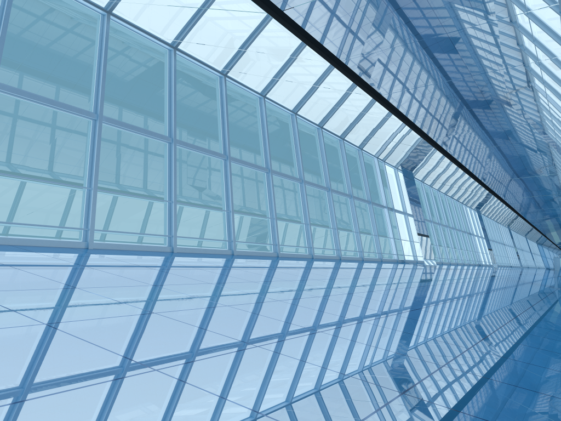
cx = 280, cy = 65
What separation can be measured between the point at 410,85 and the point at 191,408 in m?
7.67

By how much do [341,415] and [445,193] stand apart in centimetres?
3295

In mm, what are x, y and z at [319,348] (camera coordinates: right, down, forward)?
(280, 2050, 3361)

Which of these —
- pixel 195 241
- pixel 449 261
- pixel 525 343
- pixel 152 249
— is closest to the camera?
pixel 525 343

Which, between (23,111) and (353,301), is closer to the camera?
(353,301)

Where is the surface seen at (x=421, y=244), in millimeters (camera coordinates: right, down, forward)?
(6277, 7931, 20639)

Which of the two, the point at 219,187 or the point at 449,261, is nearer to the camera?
the point at 449,261

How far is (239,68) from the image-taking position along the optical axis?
11214mm

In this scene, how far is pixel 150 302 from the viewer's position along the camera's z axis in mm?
4114

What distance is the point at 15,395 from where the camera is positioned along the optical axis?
6.21 feet

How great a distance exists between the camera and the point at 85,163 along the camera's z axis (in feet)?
175

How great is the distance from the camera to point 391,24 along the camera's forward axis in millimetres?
6809

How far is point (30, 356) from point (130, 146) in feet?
174

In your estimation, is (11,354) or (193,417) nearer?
(193,417)

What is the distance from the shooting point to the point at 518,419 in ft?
8.18

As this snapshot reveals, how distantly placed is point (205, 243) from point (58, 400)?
43.9 m

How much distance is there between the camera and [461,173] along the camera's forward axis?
17784 millimetres

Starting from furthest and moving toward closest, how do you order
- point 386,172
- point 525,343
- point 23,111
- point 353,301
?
1. point 23,111
2. point 386,172
3. point 353,301
4. point 525,343

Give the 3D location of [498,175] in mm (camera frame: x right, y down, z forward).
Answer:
(8272, 4169, 17619)

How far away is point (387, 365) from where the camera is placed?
3176 millimetres

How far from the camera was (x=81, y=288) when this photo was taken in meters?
4.27

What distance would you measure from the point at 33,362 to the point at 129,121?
54.1 m

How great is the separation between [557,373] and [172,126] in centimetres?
823
